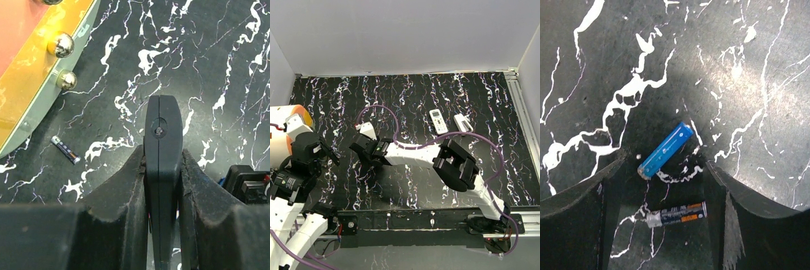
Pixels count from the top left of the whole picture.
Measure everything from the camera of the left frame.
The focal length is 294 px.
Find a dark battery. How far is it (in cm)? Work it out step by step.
Location: (66, 149)
Endpoints: (52, 137), (78, 162)
Size in pixels = sqrt((78 - 52)**2 + (162 - 137)**2) = 36 px
Actual size ~ 4.4 cm
Depth = focal length * actual size / size in pixels = 294 * 4.4 / 36 = 35.9 cm
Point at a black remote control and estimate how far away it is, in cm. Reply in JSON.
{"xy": [163, 120], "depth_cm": 10.9}
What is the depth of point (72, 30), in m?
0.285
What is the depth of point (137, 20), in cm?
43.5
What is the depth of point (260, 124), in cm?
44.8
